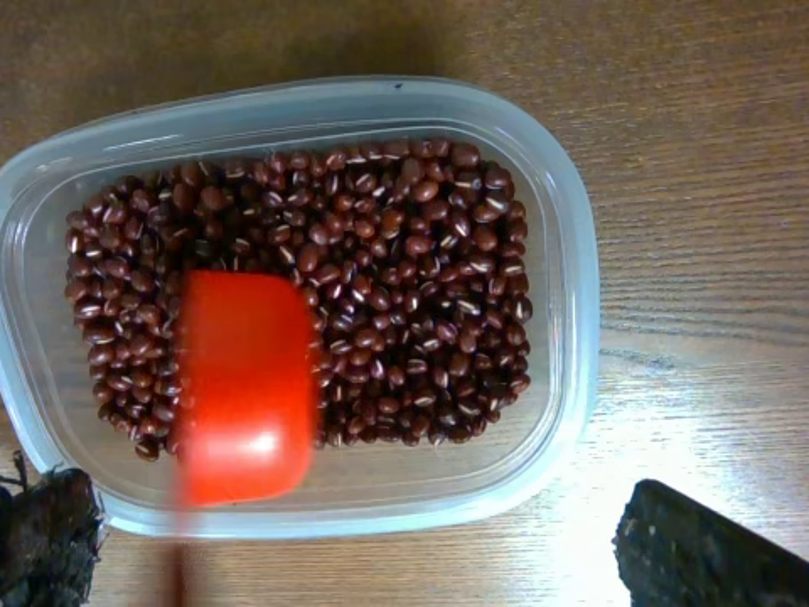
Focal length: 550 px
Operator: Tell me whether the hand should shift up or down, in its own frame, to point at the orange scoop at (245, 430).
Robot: down
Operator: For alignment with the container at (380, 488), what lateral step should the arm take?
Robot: 0.004 m right
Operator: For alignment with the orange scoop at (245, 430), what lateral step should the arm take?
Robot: 0.033 m left
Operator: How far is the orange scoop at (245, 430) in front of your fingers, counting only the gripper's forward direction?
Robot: 0.049 m
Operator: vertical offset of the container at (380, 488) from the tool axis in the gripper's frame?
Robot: 0.046 m down
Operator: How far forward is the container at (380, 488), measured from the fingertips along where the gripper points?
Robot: 0.053 m
